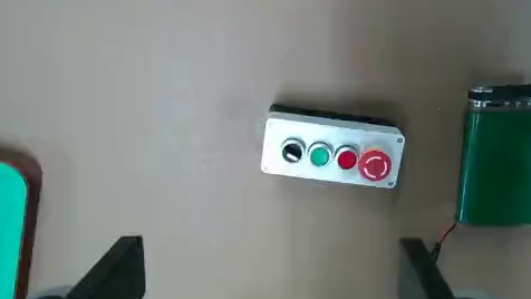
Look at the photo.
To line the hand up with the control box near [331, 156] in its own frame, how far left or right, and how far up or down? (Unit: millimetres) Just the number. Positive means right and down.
(43, 58)

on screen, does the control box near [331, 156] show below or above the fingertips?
above

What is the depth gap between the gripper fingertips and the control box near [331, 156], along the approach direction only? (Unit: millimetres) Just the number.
362

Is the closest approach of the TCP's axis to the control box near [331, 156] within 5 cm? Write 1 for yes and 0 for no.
0

